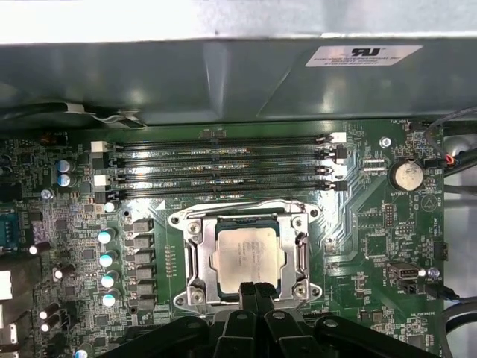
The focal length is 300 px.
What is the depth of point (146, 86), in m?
0.118
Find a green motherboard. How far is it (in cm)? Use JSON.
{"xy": [373, 232], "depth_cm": 20.7}
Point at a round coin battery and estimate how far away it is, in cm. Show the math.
Location: (408, 177)
Opposite edges: (388, 171), (423, 178)
Size in the image = sqrt((423 - 388)**2 + (178 - 171)**2) = 36 px
True size ~ 2.4 cm
Depth = focal length * true size / size in the image = 300 * 2.4 / 36 = 20.0 cm
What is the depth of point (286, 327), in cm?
10.6
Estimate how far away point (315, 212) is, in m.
0.203
